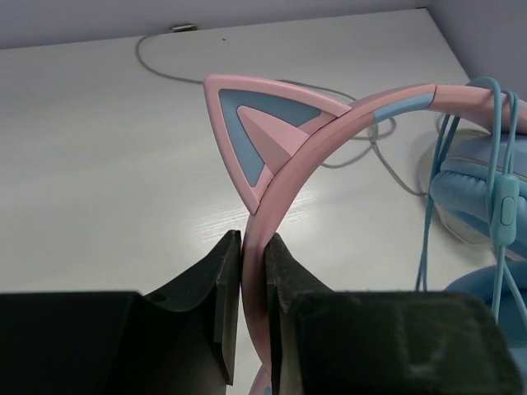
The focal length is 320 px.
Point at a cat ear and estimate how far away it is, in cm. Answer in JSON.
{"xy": [262, 118], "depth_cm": 10.7}
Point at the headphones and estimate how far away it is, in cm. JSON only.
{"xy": [277, 129], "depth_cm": 10.9}
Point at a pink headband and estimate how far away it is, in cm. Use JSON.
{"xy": [291, 151], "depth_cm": 11.1}
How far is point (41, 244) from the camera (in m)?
0.40
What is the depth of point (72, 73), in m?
0.49
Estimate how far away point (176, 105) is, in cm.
50.7
